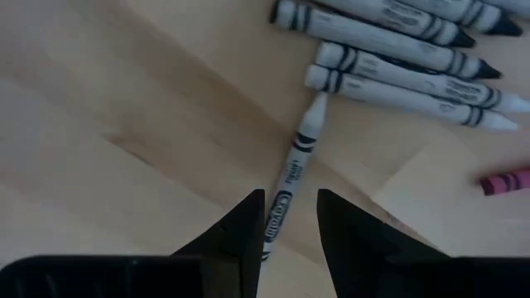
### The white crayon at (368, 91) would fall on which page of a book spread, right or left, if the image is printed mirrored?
Left

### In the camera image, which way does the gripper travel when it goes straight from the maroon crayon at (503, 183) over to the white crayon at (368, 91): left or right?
Left

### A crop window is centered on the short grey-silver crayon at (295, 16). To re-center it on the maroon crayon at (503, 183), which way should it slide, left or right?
Right

